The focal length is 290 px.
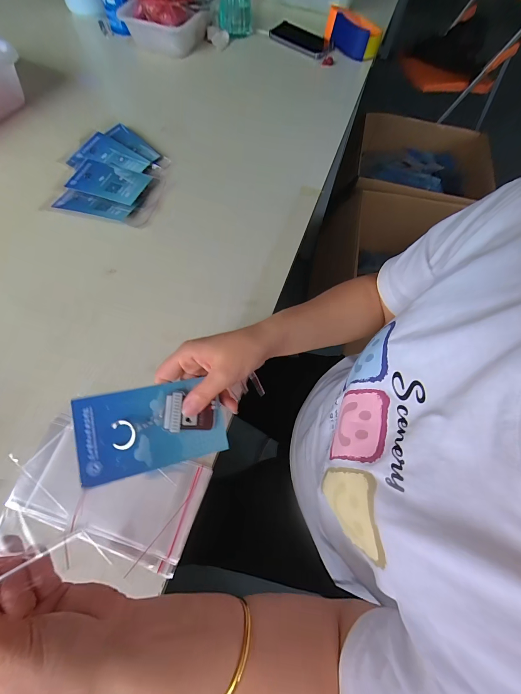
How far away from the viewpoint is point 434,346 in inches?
8.83

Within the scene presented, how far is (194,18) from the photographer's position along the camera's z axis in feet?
2.272

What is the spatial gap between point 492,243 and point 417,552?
225 mm

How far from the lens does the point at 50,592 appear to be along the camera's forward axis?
218 mm

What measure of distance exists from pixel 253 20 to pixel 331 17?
216mm

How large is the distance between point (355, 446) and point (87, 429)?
0.237 meters

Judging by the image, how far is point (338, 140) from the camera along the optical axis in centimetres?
113.4

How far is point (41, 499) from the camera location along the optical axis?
12.35 inches

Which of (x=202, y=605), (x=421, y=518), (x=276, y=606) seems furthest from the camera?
(x=276, y=606)

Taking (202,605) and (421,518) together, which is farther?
(202,605)

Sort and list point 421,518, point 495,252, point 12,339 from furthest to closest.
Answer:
1. point 12,339
2. point 495,252
3. point 421,518

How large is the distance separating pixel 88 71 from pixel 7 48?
0.336 meters

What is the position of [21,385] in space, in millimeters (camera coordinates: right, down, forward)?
(-314, 50, 381)

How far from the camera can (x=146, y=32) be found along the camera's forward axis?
2.259ft

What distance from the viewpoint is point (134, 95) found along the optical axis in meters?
0.817

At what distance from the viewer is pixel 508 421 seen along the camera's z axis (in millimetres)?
172

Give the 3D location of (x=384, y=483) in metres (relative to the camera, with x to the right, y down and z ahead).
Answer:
(0.090, 0.099, 0.210)

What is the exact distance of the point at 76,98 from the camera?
70.5cm

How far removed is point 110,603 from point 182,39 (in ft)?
3.497

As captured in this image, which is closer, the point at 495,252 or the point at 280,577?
the point at 495,252

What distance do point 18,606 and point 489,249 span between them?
0.420 m

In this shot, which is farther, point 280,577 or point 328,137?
point 328,137

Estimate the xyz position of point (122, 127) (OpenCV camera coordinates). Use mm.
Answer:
(-282, -449, 590)
